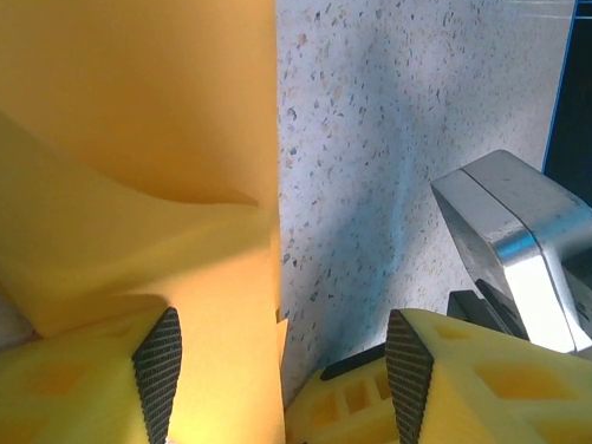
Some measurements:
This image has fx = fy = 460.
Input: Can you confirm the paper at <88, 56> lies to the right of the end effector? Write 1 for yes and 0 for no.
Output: 0
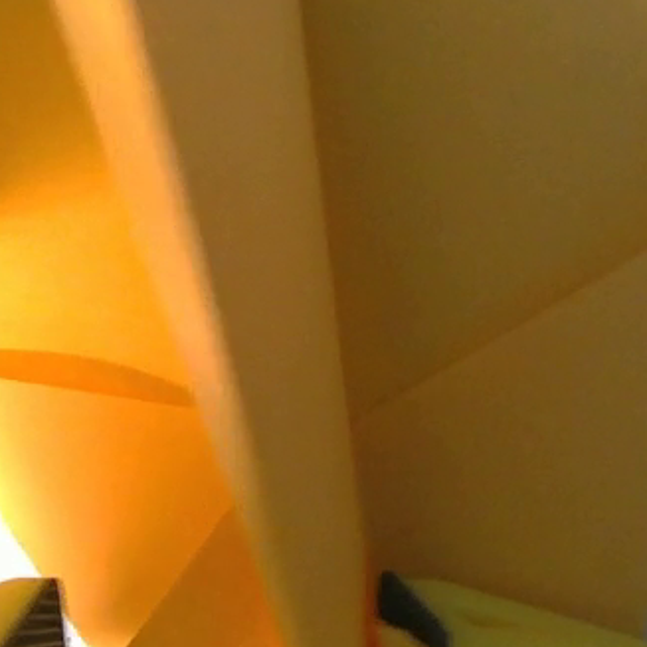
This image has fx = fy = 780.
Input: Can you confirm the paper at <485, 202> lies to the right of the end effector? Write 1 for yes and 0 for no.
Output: 1
